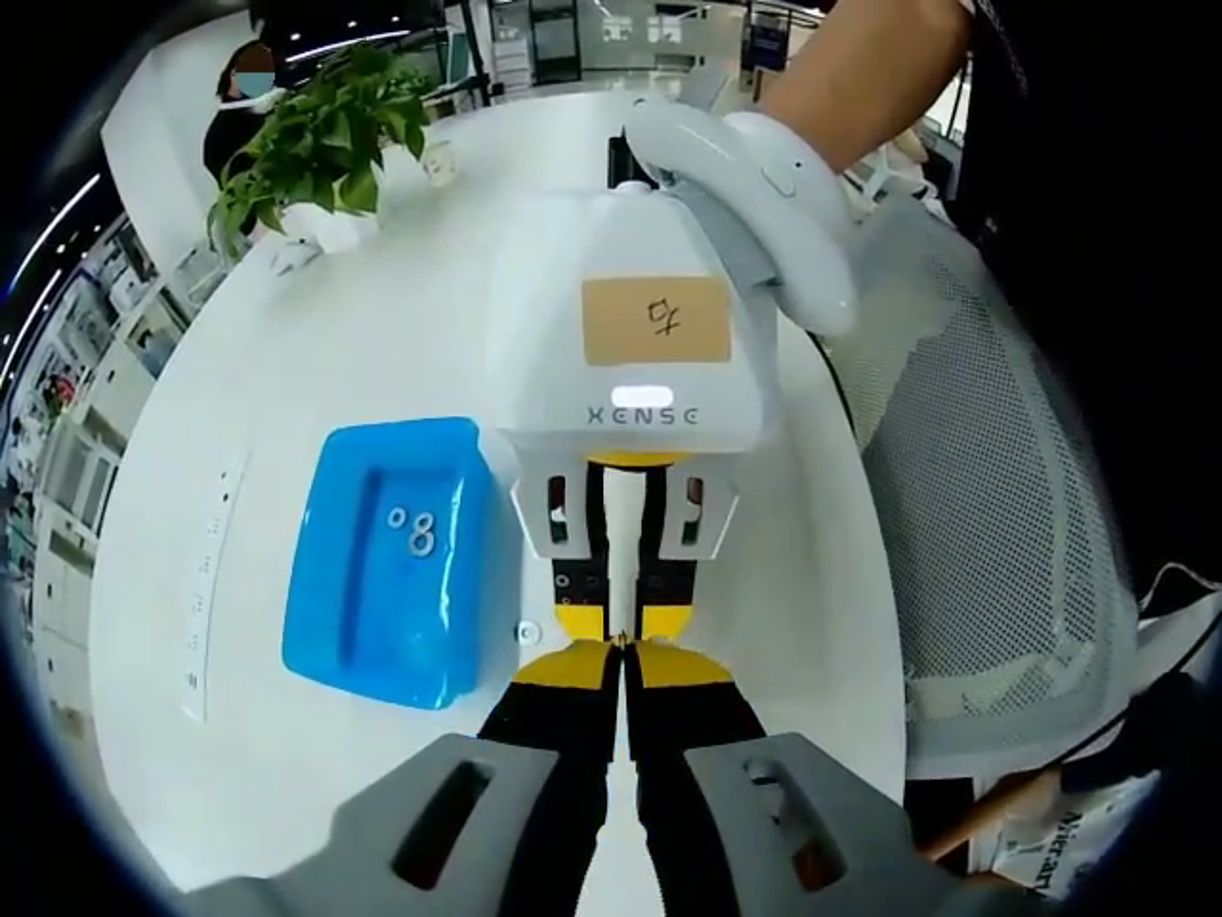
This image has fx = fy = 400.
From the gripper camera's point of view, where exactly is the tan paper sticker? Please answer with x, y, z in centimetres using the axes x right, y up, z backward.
(0.3, 2.4, -6.7)
